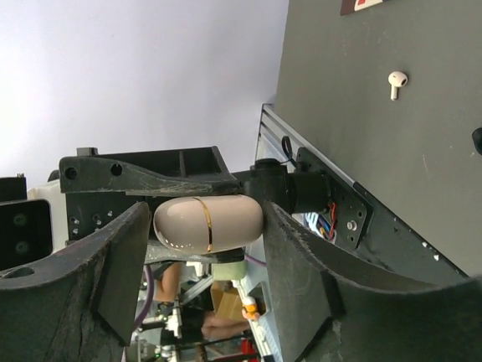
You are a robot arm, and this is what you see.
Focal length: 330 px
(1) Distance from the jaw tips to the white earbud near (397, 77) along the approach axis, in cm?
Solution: 21.4
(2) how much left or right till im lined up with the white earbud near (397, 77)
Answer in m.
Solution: right by 0.201
